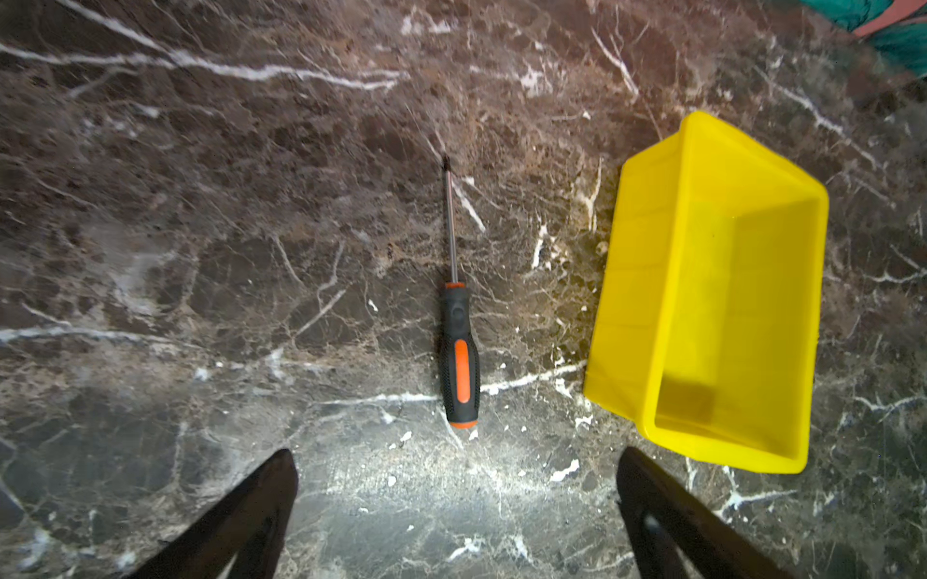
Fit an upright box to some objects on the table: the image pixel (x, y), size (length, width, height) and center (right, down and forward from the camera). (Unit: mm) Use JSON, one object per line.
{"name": "black and orange screwdriver", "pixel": [459, 362], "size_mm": [184, 25, 31], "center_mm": [-10, 0, 247]}

